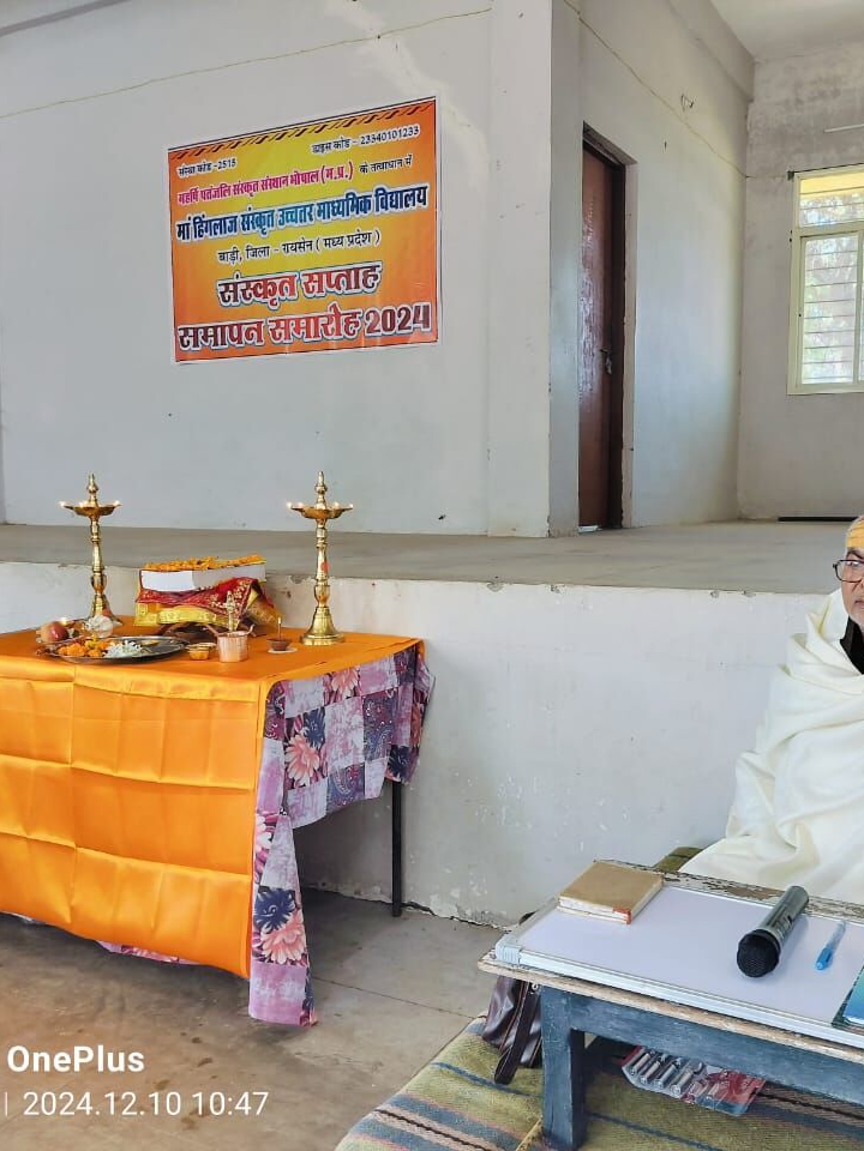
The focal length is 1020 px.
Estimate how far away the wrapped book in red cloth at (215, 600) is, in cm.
278.3
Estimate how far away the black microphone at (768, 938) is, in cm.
128.3
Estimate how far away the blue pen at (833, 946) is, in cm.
135.2
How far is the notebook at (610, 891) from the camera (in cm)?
150.5
